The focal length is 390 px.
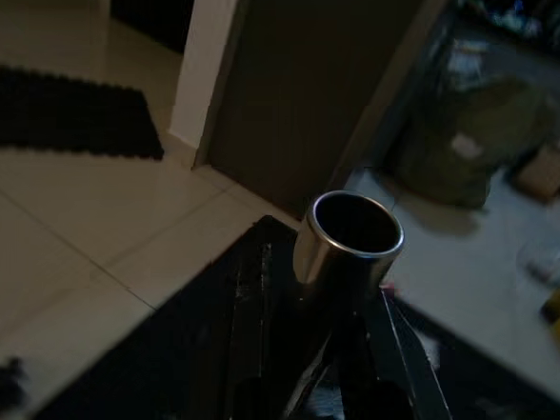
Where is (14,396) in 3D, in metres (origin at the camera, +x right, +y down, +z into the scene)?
(-0.382, 0.269, 0.547)

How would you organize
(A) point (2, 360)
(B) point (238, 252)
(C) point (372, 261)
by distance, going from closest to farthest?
1. (C) point (372, 261)
2. (A) point (2, 360)
3. (B) point (238, 252)

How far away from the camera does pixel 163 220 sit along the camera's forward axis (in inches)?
36.07

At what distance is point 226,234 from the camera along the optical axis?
0.962m

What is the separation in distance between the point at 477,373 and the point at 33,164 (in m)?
1.154

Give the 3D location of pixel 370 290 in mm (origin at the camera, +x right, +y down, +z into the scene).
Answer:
(17, 15, 74)

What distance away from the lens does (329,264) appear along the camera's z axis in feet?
0.225

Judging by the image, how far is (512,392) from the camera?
90.5 cm

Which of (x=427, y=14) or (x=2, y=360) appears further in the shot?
(x=427, y=14)

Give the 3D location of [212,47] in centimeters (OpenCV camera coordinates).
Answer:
(-16.5, -40.0, 94.2)

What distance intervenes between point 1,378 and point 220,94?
0.776m

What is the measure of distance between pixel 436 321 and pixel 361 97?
23.70 inches

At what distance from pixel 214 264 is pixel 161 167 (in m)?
0.370

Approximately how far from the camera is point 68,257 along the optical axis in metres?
0.761

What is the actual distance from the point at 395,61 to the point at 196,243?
60.5cm

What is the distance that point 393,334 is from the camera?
0.077 m

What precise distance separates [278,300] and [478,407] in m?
0.952

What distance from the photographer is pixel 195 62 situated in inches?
38.48

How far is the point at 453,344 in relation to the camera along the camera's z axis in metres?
0.958

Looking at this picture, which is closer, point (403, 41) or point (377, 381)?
point (377, 381)

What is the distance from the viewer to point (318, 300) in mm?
73

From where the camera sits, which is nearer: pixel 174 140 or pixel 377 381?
pixel 377 381

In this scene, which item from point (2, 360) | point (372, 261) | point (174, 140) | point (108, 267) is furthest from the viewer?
point (174, 140)
